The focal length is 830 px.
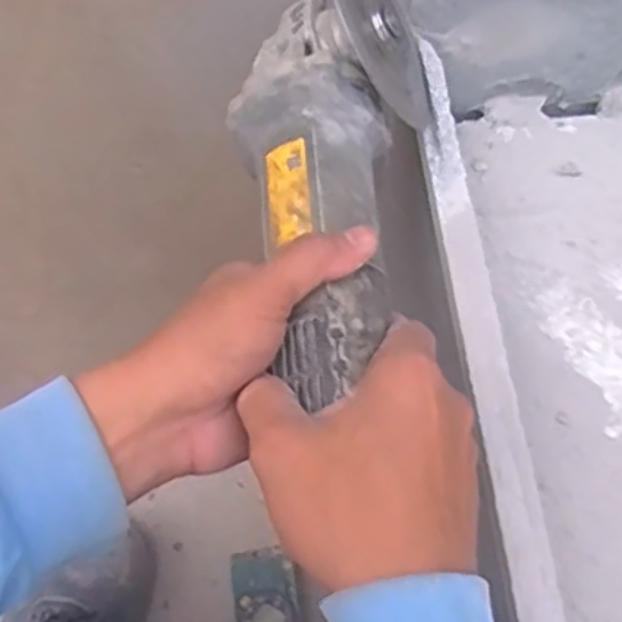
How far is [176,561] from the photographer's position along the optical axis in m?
0.79

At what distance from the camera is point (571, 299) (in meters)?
0.46

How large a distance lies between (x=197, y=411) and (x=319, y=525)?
0.08 m

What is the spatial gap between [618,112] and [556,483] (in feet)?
0.82

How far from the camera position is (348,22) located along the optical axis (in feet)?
1.37

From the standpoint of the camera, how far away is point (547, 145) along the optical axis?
51.5cm

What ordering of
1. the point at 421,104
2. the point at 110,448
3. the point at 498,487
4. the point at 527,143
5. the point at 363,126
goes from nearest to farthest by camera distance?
the point at 110,448, the point at 498,487, the point at 363,126, the point at 421,104, the point at 527,143

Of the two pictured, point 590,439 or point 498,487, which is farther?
point 590,439

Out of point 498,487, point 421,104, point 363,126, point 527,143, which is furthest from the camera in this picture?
point 527,143

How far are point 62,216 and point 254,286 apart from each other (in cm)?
35.2

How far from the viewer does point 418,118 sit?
45.4 cm

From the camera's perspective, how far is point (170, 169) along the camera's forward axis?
0.62 m

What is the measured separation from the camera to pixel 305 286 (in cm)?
34.6

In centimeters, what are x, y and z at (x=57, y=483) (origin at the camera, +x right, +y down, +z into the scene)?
(-9.3, 6.4, 30.8)

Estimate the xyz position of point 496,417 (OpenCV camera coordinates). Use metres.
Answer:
(0.085, 0.049, 0.382)

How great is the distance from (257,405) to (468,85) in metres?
0.29

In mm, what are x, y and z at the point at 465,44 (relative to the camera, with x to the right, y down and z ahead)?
(89, -154, 487)

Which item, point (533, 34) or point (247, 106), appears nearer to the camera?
point (247, 106)

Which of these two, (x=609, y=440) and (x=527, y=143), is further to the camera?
(x=527, y=143)

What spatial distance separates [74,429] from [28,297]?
39.7 centimetres

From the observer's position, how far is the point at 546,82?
52.3cm

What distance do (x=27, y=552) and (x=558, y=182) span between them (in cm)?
36.0

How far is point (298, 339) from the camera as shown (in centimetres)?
35.4
